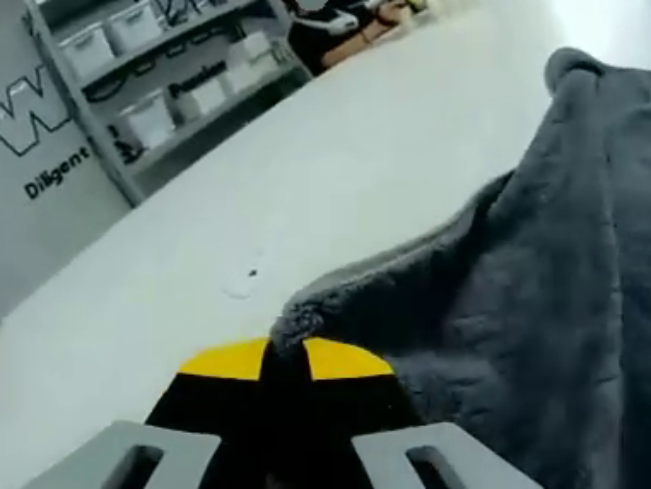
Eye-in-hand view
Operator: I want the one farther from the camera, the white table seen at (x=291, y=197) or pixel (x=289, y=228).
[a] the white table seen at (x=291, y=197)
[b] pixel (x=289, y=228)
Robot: [a]
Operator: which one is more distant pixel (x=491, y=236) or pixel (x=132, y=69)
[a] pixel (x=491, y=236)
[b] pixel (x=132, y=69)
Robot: [b]
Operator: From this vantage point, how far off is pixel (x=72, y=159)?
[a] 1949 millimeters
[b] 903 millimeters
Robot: [a]
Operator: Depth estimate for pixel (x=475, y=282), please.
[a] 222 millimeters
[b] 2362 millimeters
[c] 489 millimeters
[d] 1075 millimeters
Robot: [a]
